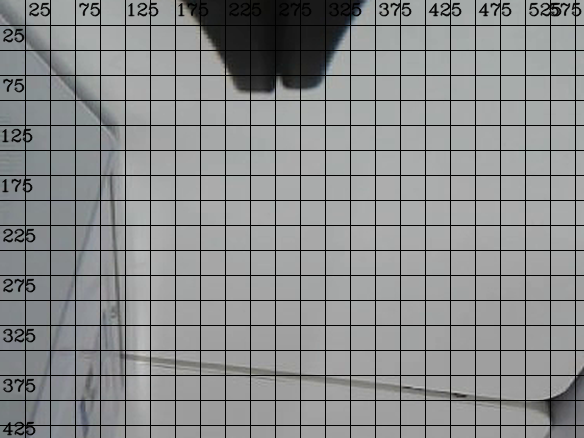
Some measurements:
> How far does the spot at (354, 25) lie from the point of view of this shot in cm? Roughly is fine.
Around 37 cm
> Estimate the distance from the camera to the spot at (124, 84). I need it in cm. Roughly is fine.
Around 39 cm
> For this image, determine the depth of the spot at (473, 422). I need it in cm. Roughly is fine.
Around 65 cm
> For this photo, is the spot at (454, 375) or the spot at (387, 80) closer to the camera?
The spot at (387, 80)
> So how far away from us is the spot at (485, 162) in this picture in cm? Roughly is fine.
Around 43 cm
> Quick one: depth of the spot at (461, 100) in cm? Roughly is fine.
Around 40 cm
